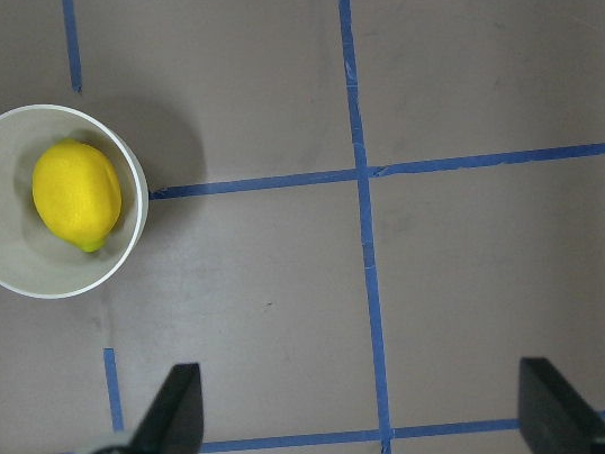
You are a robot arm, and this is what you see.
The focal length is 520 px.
| the bowl at <1, 251> L-R distance from jaws | 28 centimeters to the left |
| the bowl at <1, 251> range from camera | 43 centimeters |
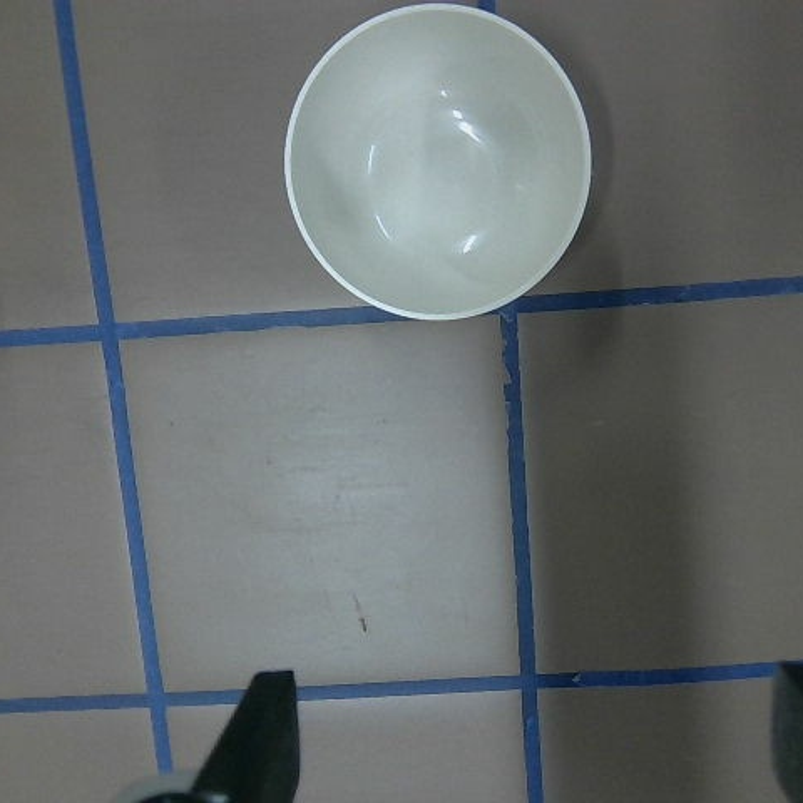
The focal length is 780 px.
| the bowl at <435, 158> L-R distance from jaws | 3 centimeters to the left |
| the bowl range from camera | 44 centimeters |
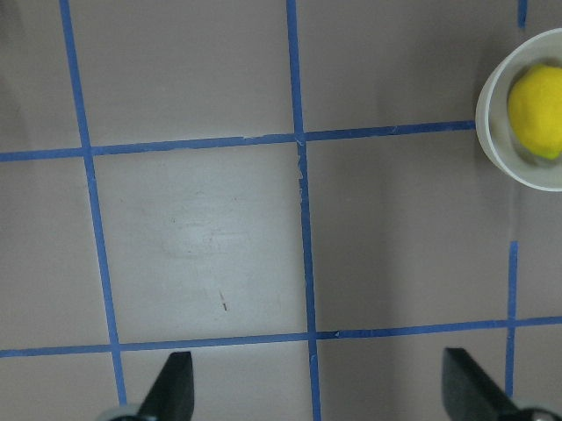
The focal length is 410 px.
| the lemon at <536, 117> L-R distance from jaws | 23 centimeters to the right |
| the lemon at <536, 117> range from camera | 40 centimeters |
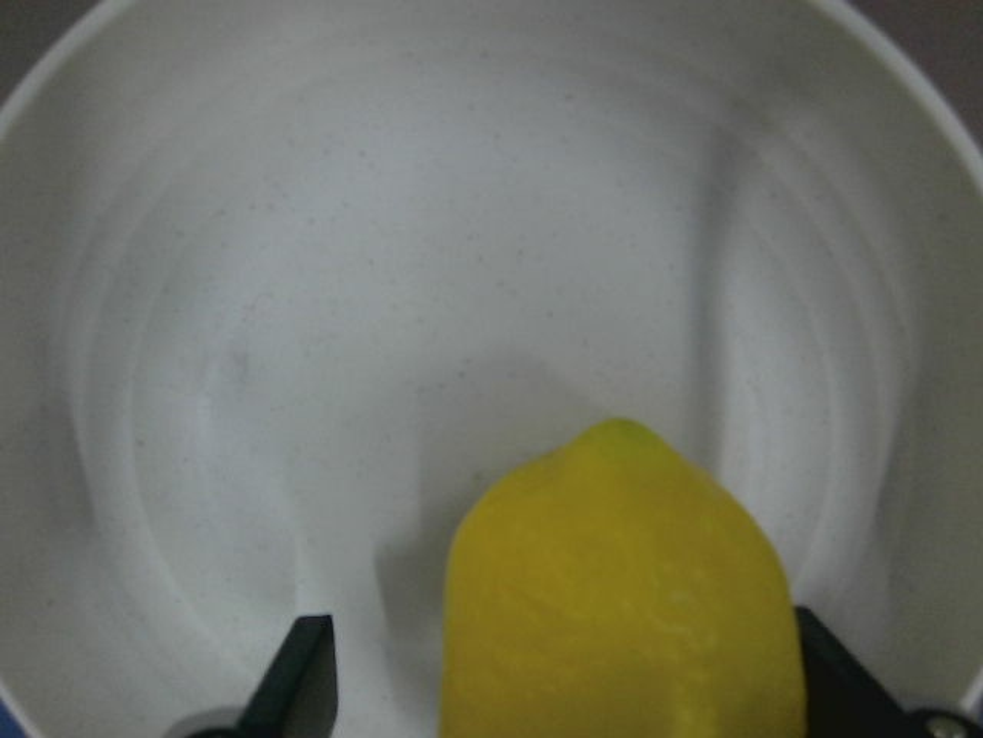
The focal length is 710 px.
| the lemon range from camera | 10 centimeters |
